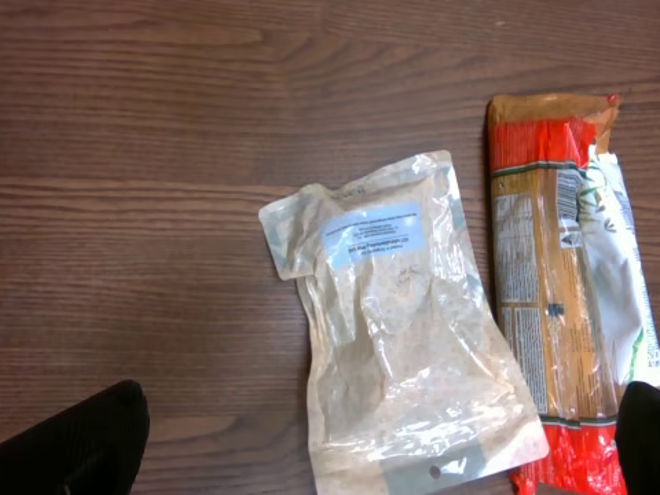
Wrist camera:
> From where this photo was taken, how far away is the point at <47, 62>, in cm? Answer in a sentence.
Seen from the camera, the point at <47, 62> lies at a depth of 33.3cm.
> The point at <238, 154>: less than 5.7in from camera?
No
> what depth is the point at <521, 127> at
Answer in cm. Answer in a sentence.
The distance between the lens and the point at <521, 127> is 32.2cm.
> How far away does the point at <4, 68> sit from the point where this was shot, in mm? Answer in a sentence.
The point at <4, 68> sits 330mm from the camera.
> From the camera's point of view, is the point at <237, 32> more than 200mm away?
Yes
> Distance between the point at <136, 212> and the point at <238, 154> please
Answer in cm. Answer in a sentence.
From the point at <136, 212> to the point at <238, 154> it is 8.1cm.
